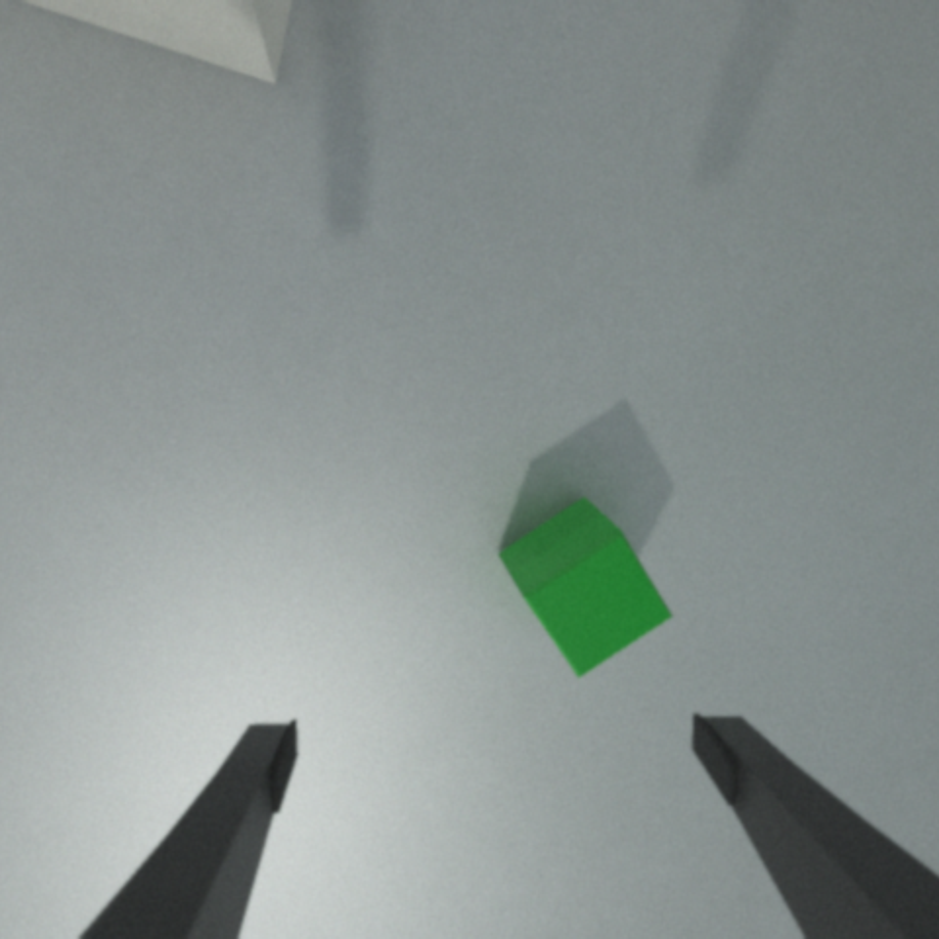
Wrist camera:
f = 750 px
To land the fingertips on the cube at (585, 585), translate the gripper twenty-six millimetres to the right, six millimetres up and fifty-eight millimetres forward.
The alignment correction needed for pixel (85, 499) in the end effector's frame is ninety-four millimetres to the left and twenty-five millimetres up.
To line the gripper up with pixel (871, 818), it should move one hundred thirty-seven millimetres to the right and ninety-four millimetres down.
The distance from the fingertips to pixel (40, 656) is one hundred thirty-one millimetres.
